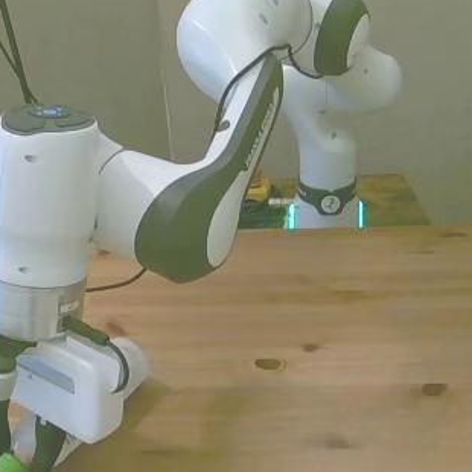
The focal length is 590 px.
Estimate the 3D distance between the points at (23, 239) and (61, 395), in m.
0.14
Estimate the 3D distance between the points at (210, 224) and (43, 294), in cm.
14.3
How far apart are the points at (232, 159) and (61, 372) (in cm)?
23.1
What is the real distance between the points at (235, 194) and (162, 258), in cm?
8.9
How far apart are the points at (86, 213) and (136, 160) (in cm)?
7.8
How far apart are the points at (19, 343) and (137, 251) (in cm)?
12.2
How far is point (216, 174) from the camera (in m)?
0.50
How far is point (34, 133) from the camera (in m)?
0.42
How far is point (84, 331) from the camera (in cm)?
48.0
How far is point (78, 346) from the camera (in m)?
0.49
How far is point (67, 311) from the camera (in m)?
0.48
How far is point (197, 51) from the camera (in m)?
0.59
